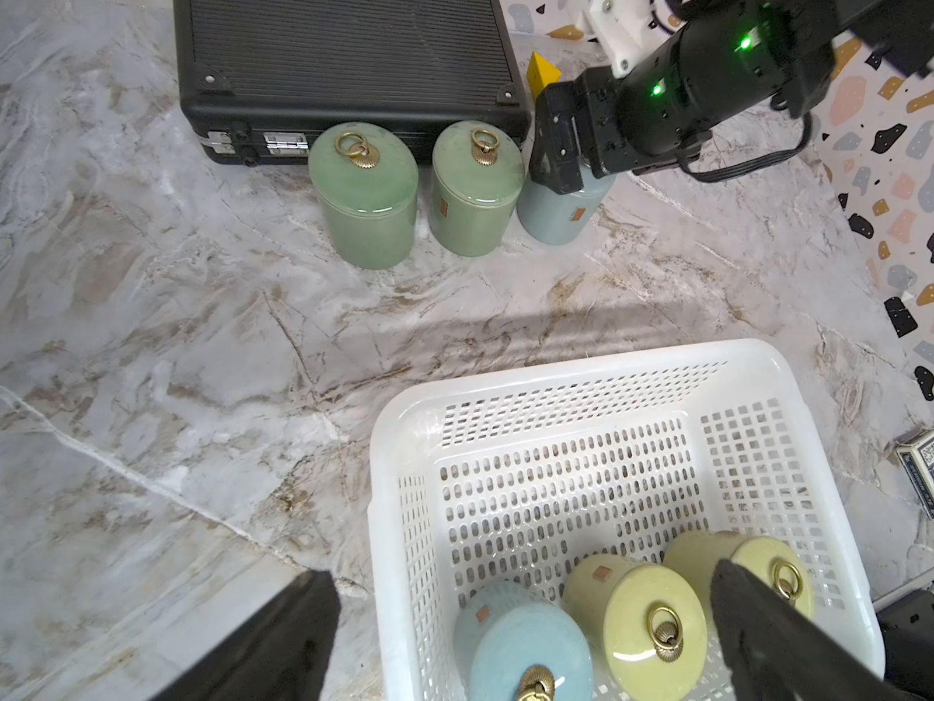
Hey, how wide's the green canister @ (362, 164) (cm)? 7.5 cm
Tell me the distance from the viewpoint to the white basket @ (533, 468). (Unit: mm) 358 mm
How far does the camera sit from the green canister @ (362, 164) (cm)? 29.1 cm
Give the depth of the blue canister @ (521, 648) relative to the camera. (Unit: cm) 23.6 cm
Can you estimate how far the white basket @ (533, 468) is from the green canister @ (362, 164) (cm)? 26.9 cm
